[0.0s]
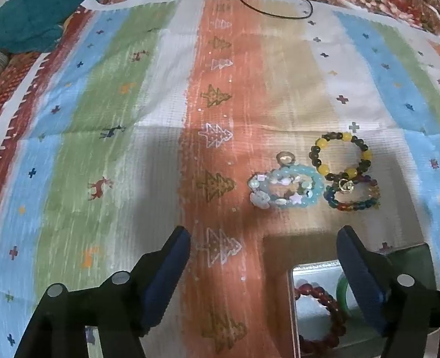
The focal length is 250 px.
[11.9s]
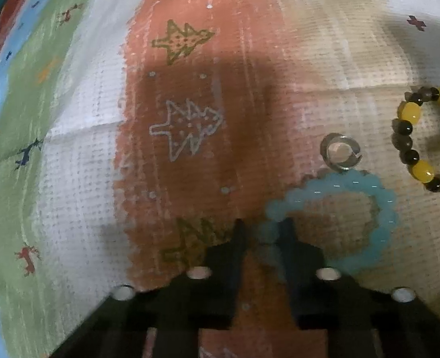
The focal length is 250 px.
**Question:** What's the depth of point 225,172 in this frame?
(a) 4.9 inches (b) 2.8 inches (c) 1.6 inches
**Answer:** (a)

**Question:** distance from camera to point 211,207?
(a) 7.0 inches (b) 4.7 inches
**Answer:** (b)

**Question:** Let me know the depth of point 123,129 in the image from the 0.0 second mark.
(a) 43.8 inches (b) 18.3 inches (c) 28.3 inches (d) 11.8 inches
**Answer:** (d)

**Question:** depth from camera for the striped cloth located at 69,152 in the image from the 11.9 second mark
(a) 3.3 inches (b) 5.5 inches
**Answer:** (b)

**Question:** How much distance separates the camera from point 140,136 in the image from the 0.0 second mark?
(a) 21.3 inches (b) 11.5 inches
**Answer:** (b)

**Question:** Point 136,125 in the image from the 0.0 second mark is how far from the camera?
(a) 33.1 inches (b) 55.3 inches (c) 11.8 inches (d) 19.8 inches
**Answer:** (c)

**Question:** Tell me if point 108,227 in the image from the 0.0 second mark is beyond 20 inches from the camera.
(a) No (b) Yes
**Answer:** (a)

